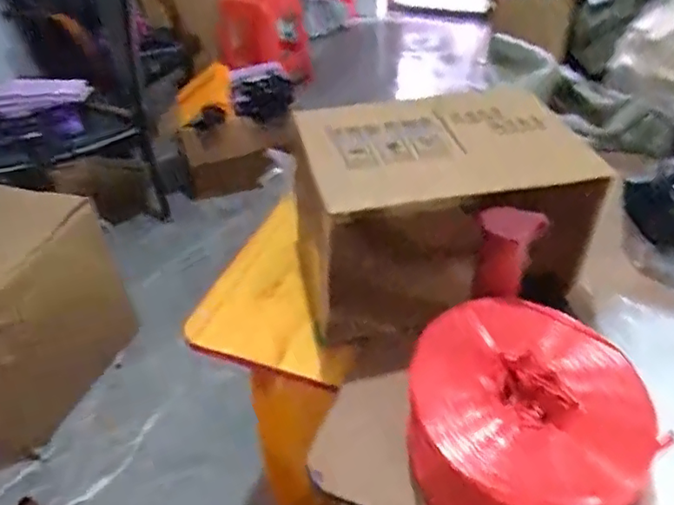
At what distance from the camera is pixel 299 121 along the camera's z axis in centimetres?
90.2

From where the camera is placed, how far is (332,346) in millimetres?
901

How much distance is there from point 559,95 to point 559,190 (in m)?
0.943

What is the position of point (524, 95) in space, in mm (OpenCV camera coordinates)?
(298, -250, 935)

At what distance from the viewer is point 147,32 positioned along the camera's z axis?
191.3 centimetres

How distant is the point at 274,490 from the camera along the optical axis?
4.272 ft

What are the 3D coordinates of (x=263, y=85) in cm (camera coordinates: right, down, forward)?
(-26.9, -61.3, 215.1)

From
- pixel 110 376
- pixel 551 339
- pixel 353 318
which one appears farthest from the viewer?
pixel 110 376

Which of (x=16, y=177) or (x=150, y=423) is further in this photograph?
(x=16, y=177)

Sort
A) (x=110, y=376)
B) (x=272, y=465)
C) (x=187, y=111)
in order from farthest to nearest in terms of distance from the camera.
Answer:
(x=187, y=111), (x=110, y=376), (x=272, y=465)

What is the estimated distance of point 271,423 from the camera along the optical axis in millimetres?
1281

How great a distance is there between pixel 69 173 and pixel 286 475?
141.4cm

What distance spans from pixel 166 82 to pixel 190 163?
1.048ft

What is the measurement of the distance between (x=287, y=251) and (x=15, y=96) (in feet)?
3.625

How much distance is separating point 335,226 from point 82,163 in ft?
5.222

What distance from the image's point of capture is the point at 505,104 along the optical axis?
0.940 metres

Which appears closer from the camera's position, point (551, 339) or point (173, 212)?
point (551, 339)

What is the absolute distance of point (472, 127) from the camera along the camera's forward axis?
0.922 m

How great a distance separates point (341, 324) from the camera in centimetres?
88.1

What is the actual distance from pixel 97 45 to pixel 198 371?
97.7cm

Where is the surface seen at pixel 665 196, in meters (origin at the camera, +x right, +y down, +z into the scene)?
(0.588, -0.100, 1.049)

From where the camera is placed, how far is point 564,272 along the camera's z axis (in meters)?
0.899
